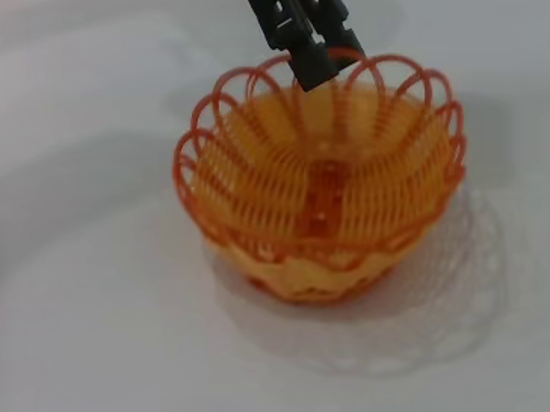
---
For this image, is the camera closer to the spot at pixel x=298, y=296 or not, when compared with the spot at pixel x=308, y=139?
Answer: yes
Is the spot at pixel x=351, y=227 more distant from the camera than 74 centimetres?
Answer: no
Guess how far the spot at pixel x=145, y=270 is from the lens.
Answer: around 38.6 centimetres
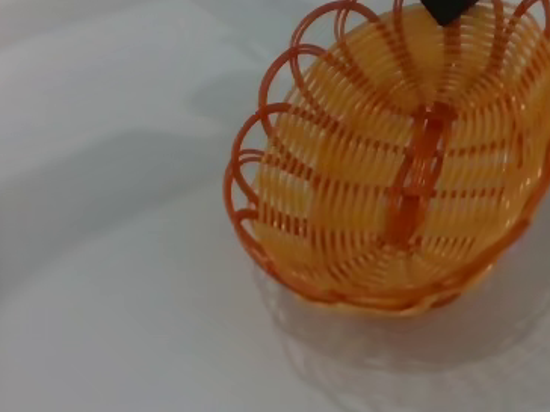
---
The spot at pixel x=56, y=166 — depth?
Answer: around 43.6 centimetres
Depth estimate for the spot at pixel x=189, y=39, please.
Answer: around 55.7 centimetres
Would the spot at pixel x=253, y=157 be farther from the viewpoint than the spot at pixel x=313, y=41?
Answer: no
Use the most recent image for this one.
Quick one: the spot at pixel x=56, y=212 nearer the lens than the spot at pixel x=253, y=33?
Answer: yes
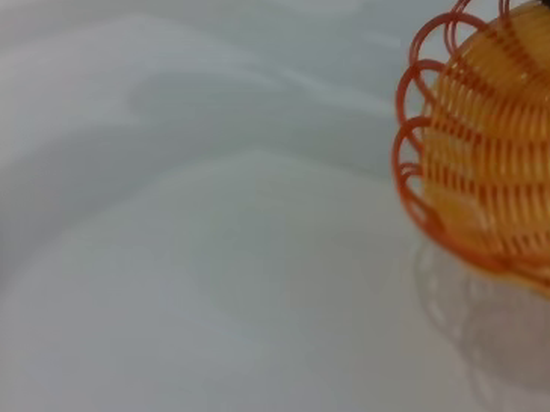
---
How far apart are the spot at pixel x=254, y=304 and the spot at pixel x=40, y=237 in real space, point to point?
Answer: around 10.3 centimetres
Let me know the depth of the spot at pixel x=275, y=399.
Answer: around 30.7 centimetres
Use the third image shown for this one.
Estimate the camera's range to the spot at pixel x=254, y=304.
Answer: around 34.8 centimetres
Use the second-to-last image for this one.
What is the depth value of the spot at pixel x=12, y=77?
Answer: around 52.0 centimetres
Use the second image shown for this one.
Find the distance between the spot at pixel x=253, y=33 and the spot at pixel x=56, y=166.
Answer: around 17.9 centimetres
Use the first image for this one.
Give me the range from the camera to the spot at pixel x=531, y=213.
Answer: around 41.9 centimetres
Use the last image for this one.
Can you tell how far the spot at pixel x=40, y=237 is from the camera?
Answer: around 38.8 centimetres
